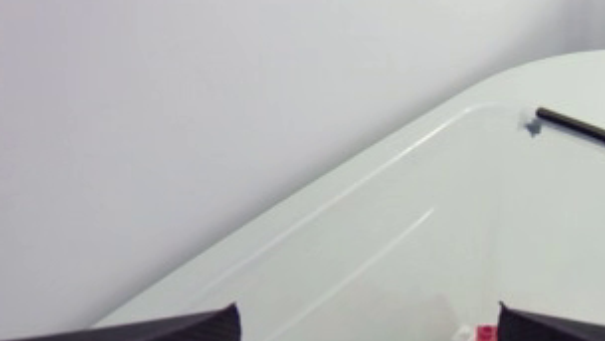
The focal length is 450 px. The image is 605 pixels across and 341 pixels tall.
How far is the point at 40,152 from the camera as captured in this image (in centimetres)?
35.9

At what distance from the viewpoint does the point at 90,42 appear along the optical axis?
355mm

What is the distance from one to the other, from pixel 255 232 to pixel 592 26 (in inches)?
34.49

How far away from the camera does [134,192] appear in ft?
1.402

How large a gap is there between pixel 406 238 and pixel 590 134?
11.1 centimetres

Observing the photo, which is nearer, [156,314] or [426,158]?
[426,158]

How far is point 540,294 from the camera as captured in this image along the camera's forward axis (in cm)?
26.4

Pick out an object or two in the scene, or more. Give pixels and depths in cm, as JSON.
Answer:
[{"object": "container", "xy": [345, 256], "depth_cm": 21.2}]

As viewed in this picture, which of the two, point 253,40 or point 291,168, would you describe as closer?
point 253,40

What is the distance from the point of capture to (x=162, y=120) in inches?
16.57

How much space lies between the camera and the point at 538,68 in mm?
656

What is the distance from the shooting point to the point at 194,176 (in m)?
0.461

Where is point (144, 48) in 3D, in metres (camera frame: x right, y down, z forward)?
(-0.147, -0.111, 0.387)

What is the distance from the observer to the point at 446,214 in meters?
0.245

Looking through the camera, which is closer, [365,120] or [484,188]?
[484,188]

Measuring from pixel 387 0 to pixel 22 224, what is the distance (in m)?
0.468

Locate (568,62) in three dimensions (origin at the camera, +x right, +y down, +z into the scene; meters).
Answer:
(0.442, -0.192, 0.654)

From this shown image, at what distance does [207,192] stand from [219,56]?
0.467 feet
